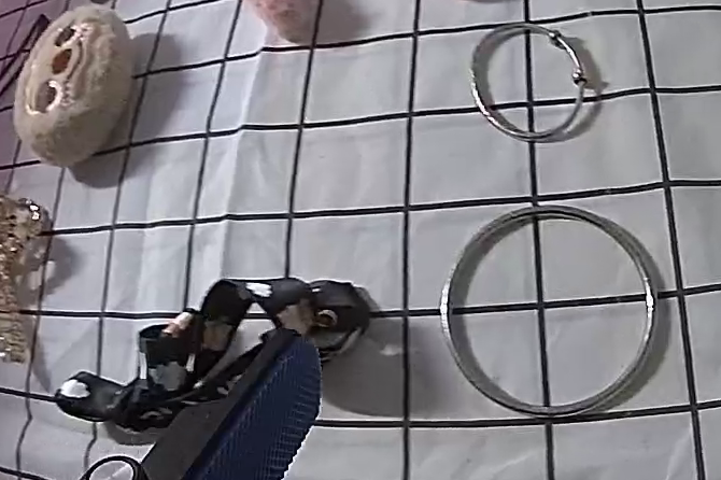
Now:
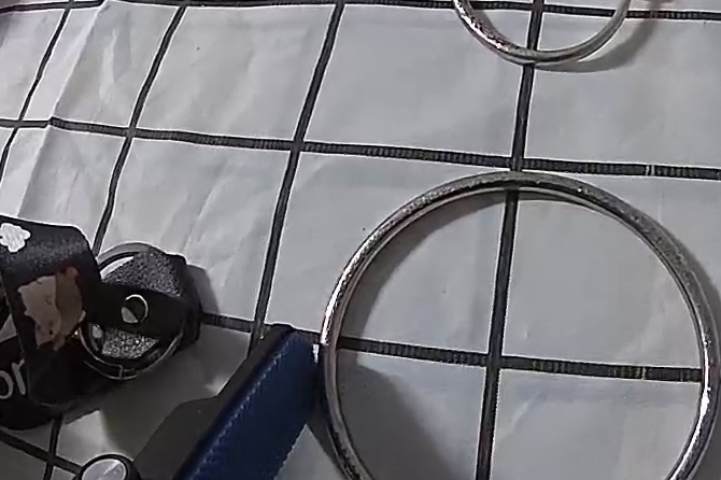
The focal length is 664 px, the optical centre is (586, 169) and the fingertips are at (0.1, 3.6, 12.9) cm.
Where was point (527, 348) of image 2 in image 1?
[556, 296]
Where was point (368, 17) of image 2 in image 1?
[428, 124]
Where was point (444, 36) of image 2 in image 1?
[477, 129]
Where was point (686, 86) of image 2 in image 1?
[622, 138]
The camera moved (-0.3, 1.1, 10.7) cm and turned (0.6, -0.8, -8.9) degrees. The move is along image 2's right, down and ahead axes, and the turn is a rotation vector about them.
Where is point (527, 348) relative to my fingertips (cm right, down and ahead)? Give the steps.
Same point in image 1: (556, 296)
Lens distortion: too large to triangulate
Depth ≈ 11.4 cm
Right of the camera = (x − centre x) × depth ÷ focal length = (527 − 586) × 11.4 ÷ 664 = -1.0 cm
Down from the camera = (y − centre y) × depth ÷ focal length = (348 − 169) × 11.4 ÷ 664 = 3.1 cm
From the fingertips = (right, down, depth) − fingertips = (-1.0, 3.1, 11.4) − (0.1, 3.6, 12.9) = (-1.1, -0.5, -1.5) cm
If I closed now, would that point be between the fingertips? yes
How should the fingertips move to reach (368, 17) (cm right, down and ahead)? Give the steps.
Same point in image 1: (428, 124)
Lens distortion: large, but it mostly cancels out here
With the camera's turn undone = (428, 124) rotated by (-0.6, 0.8, 8.9) degrees = (446, 108)
Shift in y = 108 − 17 = 91 px
Pixels from centre = 108 − 169 = -61 px
Depth = (focal length × move down − pixels from centre × move ahead) ÷ shift = (664 × 1.1 − (-61) × 10.7) ÷ 91 = (730.4 − (-652.7)) ÷ 91 = 1383.1 ÷ 91 = 15.2 cm
Right of the camera ≈ -5.3 cm
Down from the camera ≈ -3.7 cm
From the fingertips = (right, down, depth) − fingertips = (-5.3, -3.7, 15.2) − (0.1, 3.6, 12.9) = (-5.4, -7.3, 2.3) cm
If I closed now, would that point be between the fingertips? no
